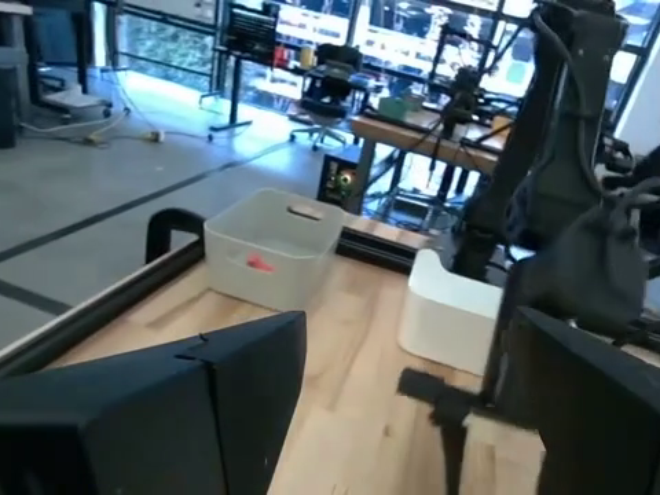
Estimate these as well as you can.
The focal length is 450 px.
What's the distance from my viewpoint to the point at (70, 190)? That's 2789 mm.
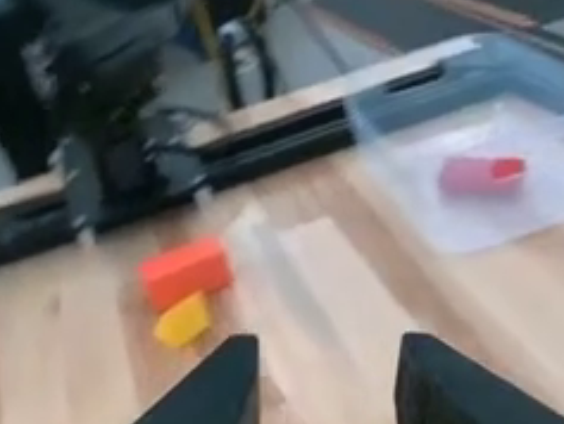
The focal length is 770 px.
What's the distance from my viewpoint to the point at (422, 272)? That's 519 mm.
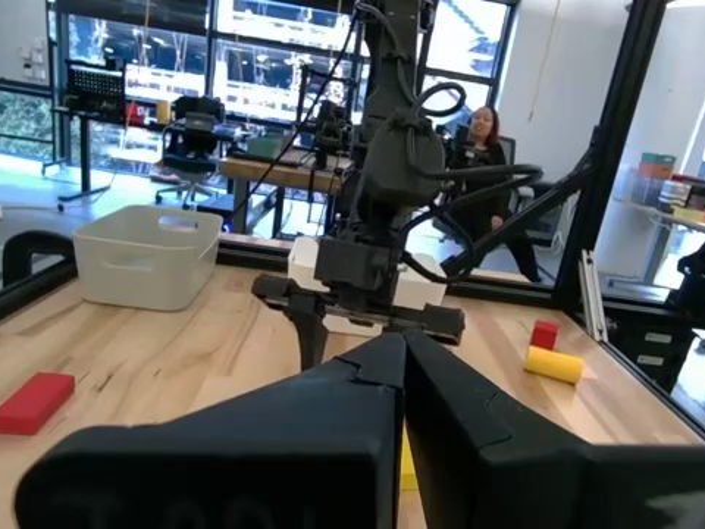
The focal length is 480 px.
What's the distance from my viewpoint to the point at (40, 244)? That's 634 mm.
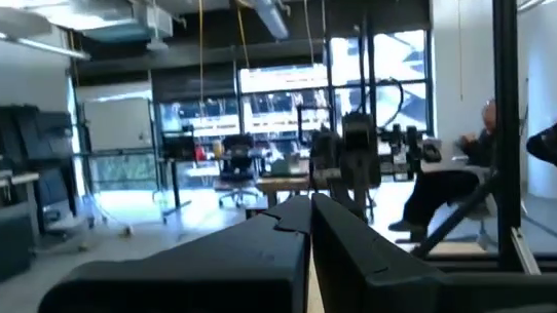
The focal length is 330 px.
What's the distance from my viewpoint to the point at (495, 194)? That's 770 mm.
